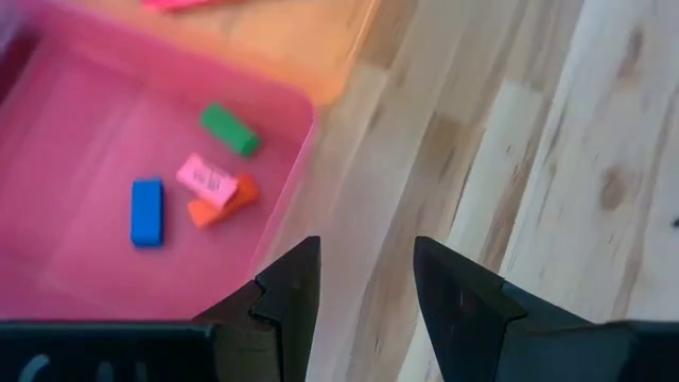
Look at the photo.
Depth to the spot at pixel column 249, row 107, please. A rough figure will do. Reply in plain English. From the viewpoint of this photo, the spot at pixel column 249, row 107 is 26 cm away.
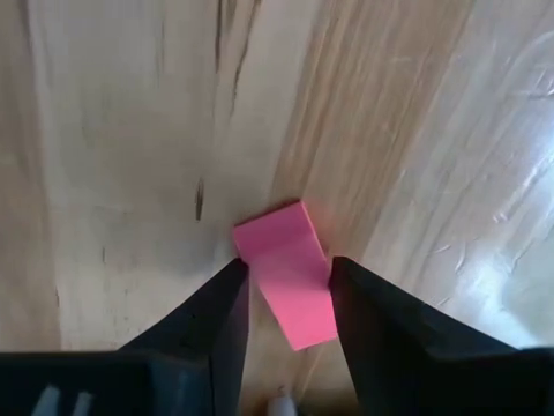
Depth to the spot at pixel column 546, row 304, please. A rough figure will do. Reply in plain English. From the viewpoint of this photo, the spot at pixel column 546, row 304 is 13 cm away.
